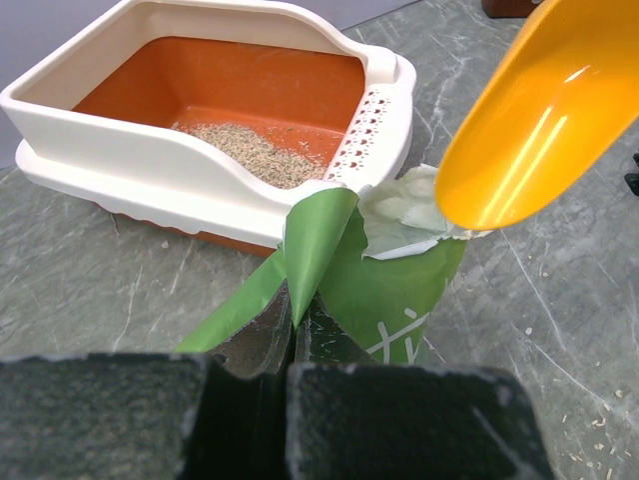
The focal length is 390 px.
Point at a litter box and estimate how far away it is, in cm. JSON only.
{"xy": [267, 67], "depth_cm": 50.8}
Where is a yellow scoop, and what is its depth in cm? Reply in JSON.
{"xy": [560, 99], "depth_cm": 16.7}
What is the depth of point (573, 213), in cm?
43.4
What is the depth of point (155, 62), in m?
0.532
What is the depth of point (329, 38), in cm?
43.0
